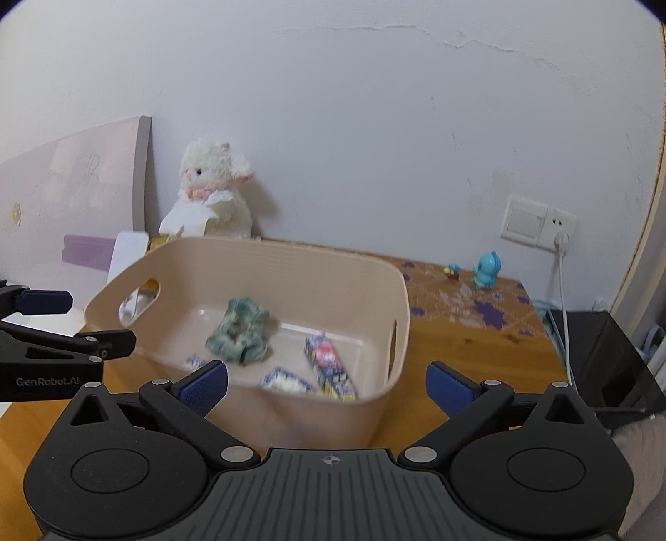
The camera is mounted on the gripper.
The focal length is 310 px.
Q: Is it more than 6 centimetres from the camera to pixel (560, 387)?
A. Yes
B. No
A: A
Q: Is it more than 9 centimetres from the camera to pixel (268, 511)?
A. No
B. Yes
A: A
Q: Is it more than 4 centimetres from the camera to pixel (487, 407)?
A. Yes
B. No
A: A
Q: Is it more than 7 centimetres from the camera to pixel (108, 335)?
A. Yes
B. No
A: A
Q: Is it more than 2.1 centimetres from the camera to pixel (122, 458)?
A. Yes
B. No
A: A
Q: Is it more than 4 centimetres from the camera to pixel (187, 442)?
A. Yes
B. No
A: A
